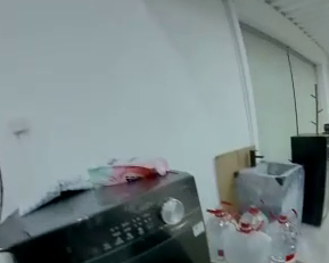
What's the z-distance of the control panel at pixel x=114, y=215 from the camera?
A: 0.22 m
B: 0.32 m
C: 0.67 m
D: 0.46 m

B: 0.32 m

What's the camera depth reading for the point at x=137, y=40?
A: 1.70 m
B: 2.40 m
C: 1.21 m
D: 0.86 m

C: 1.21 m

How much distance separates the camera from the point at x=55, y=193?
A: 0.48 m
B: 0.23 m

A: 0.48 m

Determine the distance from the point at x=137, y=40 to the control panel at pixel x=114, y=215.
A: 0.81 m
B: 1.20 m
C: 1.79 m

B: 1.20 m

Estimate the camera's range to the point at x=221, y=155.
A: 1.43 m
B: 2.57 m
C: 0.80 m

A: 1.43 m

